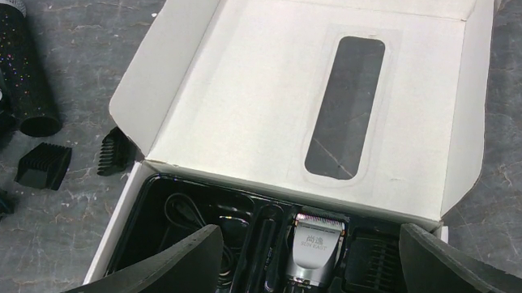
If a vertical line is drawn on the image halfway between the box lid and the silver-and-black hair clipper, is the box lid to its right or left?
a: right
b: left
b: left
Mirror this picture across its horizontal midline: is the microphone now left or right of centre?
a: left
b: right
a: left
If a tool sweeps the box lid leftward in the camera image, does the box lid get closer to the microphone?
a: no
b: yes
b: yes
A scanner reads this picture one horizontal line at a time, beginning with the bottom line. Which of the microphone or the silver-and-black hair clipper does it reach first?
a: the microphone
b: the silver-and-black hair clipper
b: the silver-and-black hair clipper
